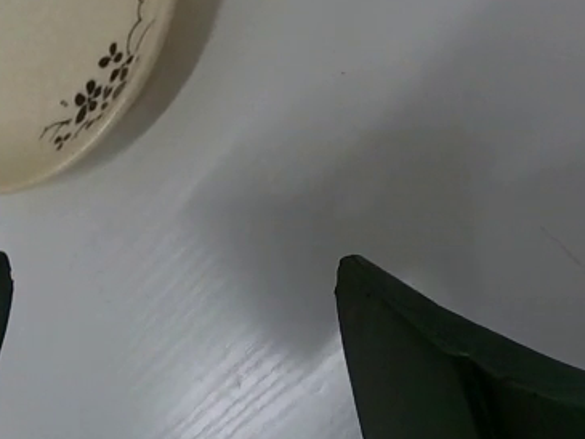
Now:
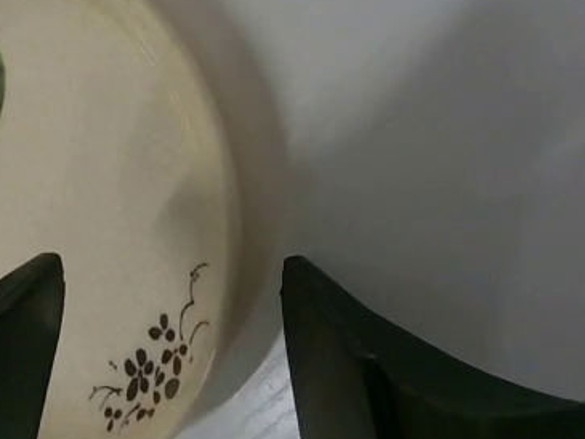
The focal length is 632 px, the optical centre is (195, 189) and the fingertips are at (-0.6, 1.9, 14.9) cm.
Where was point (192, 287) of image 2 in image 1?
[139, 9]
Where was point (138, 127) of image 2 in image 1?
out of view
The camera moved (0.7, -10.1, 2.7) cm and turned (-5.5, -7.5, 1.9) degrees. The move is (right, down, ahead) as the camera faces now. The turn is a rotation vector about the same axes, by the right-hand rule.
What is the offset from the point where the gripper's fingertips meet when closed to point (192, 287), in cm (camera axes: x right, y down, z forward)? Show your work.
In image 1: (139, 9)
Lens distortion: small
With the camera's turn undone = (139, 9) rotated by (5.5, 7.5, -1.9) degrees = (214, -57)
Disparity in y = -57 - 287 = -344 px
Pixels from centre = -57 - 189 = -246 px
Depth = (focal length × move down - pixels from centre × move ahead) / disparity = (632 × (-10.1) - (-246) × 2.7) / (-344) = (-6383.2 - (-664.2)) / (-344) = -5719 / (-344) = 16.6 cm
Right of the camera = (x - centre x) × depth / focal length = (192 - 195) × 16.6 / 632 = -0.1 cm
Down from the camera = (y - centre y) × depth / focal length = (287 - 189) × 16.6 / 632 = 2.6 cm
From the fingertips = (right, down, depth) - fingertips = (-0.1, 2.6, 16.6) - (-0.6, 1.9, 14.9) = (0.5, 0.7, 1.7) cm
Between the fingers? maybe
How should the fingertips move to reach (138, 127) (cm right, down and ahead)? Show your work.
In image 1: out of view, so can't triangulate
Depth ≈ 17.3 cm
Right of the camera = (x - centre x) × depth / focal length = (138 - 195) × 17.3 / 632 = -1.6 cm
Down from the camera = (y - centre y) × depth / focal length = (127 - 189) × 17.3 / 632 = -1.7 cm
From the fingertips = (right, down, depth) - fingertips = (-1.6, -1.7, 17.3) - (-0.6, 1.9, 14.9) = (-1.0, -3.6, 2.4) cm
Between the fingers? no
